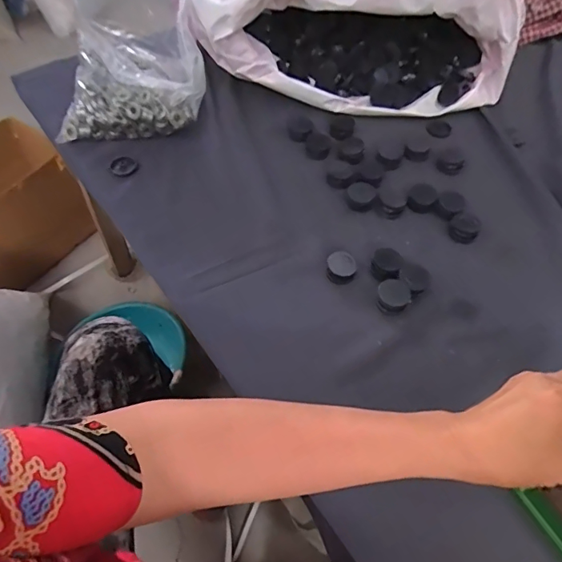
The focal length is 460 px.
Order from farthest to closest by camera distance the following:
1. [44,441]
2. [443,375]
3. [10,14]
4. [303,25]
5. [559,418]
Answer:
[10,14] → [303,25] → [443,375] → [559,418] → [44,441]

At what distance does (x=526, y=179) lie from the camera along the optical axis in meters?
0.621

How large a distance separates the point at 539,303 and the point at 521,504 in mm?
218

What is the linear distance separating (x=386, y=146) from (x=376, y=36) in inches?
8.56

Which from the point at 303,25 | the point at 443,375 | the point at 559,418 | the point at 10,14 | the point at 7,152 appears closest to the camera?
the point at 559,418

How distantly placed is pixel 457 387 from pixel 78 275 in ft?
2.904

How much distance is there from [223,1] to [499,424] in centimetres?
60.2

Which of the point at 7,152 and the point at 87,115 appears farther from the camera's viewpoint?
the point at 7,152

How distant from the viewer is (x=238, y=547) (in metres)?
0.778

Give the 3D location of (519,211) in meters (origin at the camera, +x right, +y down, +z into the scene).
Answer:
(0.294, -0.085, 0.580)

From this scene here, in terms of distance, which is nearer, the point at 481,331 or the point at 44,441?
the point at 44,441

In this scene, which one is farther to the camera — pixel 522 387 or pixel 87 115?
pixel 87 115

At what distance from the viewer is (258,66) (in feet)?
2.164

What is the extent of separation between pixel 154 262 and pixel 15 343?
38.4 cm

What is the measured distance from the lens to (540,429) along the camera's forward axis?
321 mm

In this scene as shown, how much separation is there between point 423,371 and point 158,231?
0.327 meters

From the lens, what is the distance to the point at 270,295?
1.642ft

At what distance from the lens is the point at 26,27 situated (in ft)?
5.439

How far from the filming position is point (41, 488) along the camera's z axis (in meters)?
0.236

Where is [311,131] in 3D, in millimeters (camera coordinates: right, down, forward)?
(43, -211, 657)

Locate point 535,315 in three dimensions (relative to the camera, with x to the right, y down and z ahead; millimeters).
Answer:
(272, 36, 503)

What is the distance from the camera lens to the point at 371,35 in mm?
730

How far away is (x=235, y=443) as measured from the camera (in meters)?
0.321
